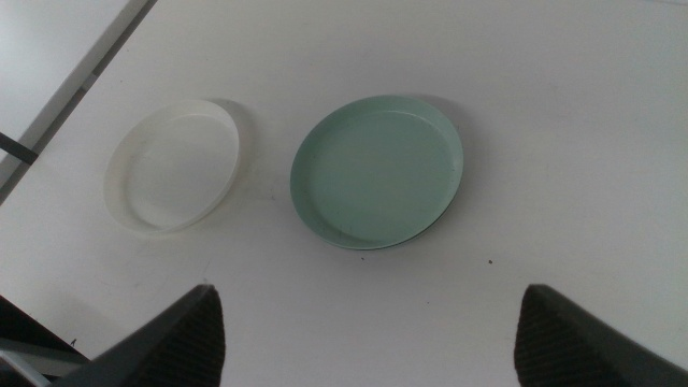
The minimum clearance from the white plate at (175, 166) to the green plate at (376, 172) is 0.08 m.
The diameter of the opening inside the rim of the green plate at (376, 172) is 0.18 m.
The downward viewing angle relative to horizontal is 59°.
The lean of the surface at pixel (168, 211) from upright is 89°.
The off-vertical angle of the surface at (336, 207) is 89°.
